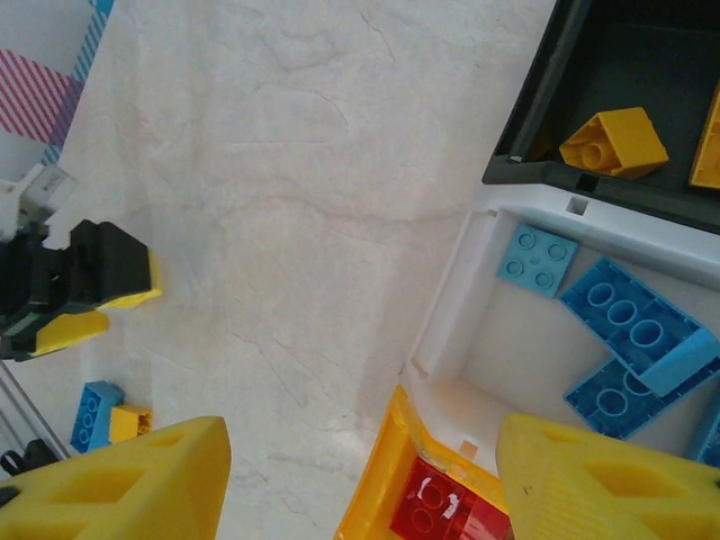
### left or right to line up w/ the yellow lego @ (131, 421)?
left

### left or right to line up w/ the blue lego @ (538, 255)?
right

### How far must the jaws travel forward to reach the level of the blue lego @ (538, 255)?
0.146 meters

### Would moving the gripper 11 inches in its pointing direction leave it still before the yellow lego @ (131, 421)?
no

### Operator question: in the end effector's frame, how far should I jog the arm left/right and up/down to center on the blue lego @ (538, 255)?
right by 0.095 meters and down by 0.023 meters

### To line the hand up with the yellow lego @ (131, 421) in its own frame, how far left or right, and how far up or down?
left by 0.204 meters and down by 0.222 meters

